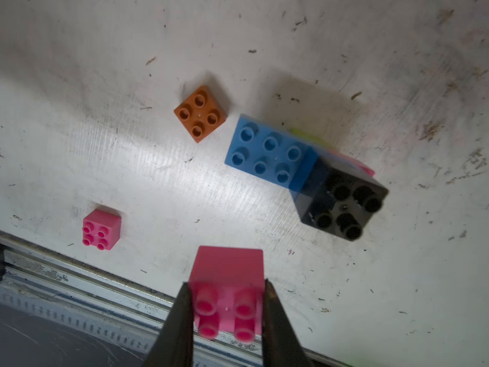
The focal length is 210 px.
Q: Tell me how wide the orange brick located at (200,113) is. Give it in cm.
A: Close to 3.4 centimeters.
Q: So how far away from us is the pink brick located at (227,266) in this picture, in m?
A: 0.091 meters, roughly.
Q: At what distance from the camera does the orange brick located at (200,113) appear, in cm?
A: It's roughly 16.8 centimeters from the lens.
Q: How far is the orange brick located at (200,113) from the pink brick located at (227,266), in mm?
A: About 118 millimeters apart.
